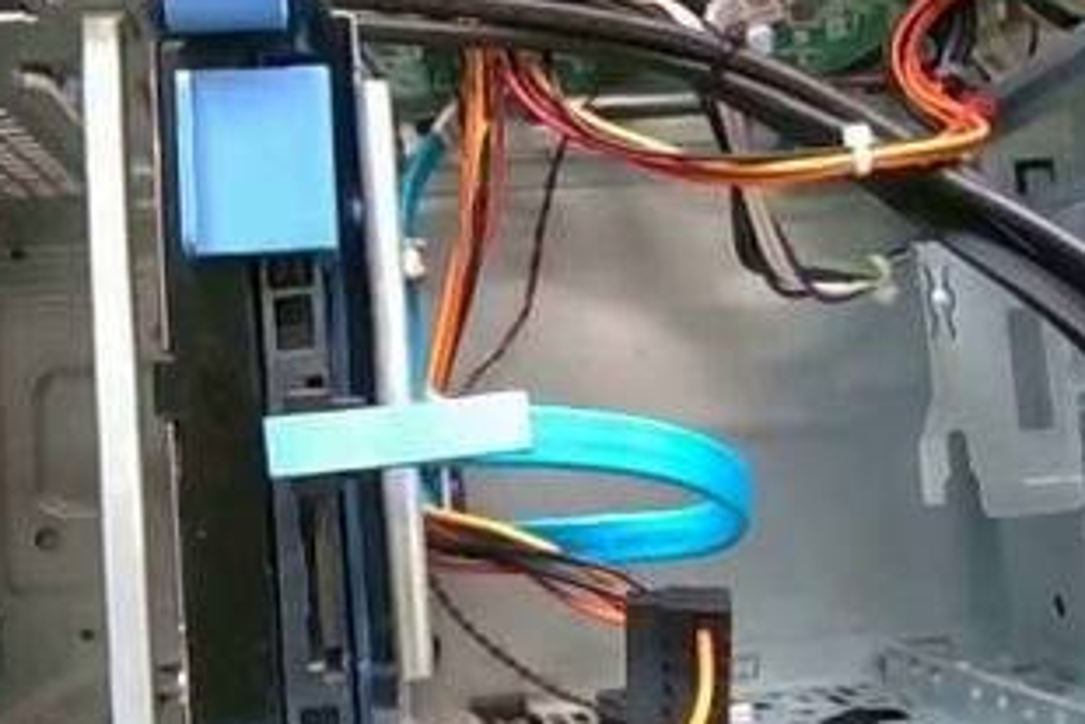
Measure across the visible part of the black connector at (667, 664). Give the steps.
True size ≈ 1.5 cm
Edges: (628, 664), (729, 664)
Apparent size = 729 − 628 = 101 px
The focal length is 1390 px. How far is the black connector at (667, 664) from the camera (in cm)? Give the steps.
Distance from the camera = focal length × true size / apparent size = 1390 × 1.5 / 101 = 20.6 cm
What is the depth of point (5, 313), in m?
0.339
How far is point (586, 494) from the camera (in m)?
0.352
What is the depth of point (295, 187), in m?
0.194
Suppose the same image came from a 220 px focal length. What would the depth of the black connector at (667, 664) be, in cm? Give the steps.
Distance from the camera = focal length × true size / apparent size = 220 × 1.5 / 101 = 3.3 cm
